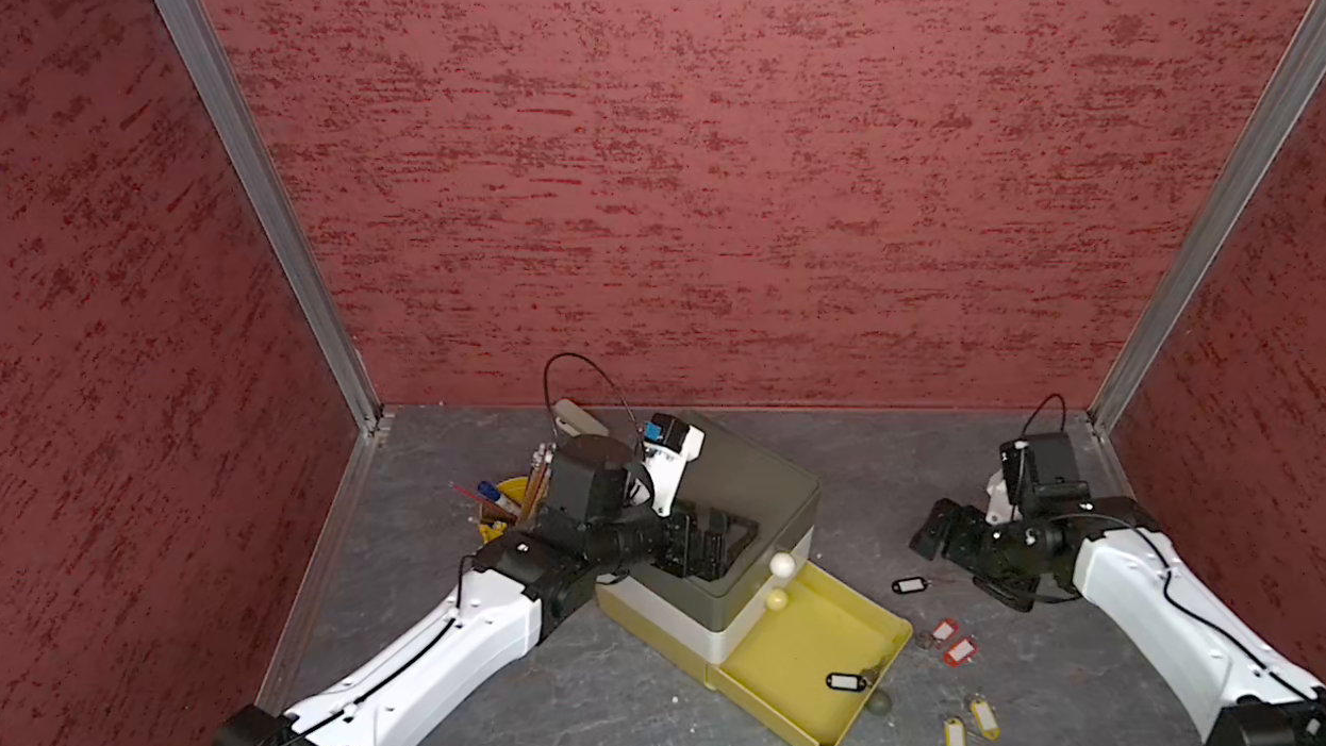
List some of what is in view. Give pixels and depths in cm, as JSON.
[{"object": "white middle drawer", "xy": [659, 606], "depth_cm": 85.1}, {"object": "olive three-drawer desk organizer", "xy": [697, 622], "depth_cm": 82.9}, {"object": "beige eraser", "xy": [568, 416], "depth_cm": 118.4}]
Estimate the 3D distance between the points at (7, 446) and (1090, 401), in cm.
135.6
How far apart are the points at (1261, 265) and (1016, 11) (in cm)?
43.3
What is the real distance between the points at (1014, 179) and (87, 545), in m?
1.080
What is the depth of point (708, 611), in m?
0.801
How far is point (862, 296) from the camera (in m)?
1.101
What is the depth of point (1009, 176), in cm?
96.2
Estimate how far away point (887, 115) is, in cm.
89.9
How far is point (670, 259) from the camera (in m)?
1.057
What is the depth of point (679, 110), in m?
0.890
